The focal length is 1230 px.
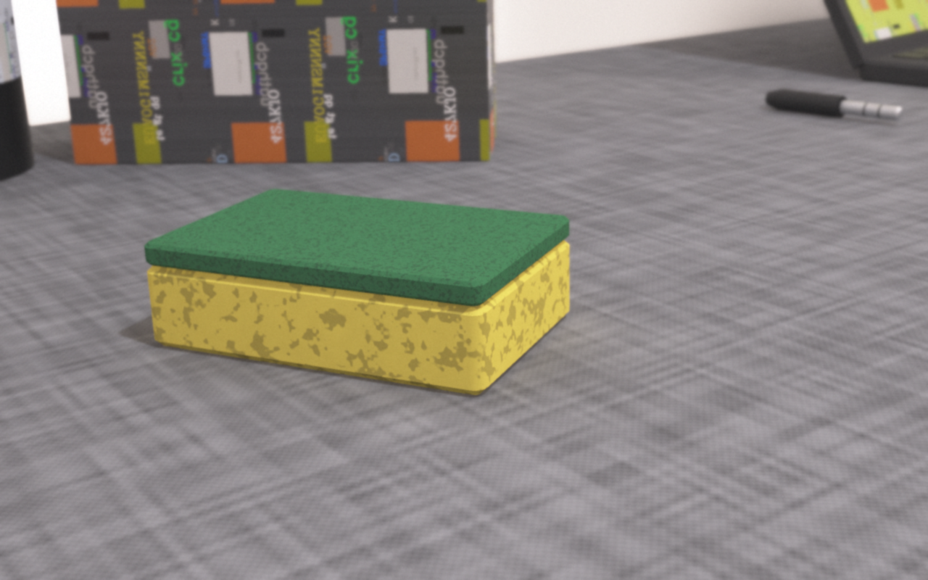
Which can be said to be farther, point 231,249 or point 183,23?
point 183,23

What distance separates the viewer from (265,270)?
0.304 meters

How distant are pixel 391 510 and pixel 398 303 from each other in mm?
65

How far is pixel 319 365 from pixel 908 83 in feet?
1.566

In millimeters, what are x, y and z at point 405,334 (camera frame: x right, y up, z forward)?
(-14, -11, 292)

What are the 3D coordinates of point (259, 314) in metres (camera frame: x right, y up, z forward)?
(-0.051, -0.006, 0.309)

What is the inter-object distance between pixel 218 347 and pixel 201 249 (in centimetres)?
2.6

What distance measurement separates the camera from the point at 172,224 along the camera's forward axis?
1.454 ft

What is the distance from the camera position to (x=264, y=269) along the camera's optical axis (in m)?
0.304

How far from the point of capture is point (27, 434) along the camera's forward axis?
27.7 centimetres

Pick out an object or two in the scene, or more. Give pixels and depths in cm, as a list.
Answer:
- plug [827, 105]: 59.2 cm

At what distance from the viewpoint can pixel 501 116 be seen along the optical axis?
2.038 ft

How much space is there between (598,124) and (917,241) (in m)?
0.222

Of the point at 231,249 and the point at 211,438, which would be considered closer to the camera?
the point at 211,438

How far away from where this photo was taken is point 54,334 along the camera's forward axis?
338 mm

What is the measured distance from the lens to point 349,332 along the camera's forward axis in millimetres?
299

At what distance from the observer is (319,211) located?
34.4 centimetres
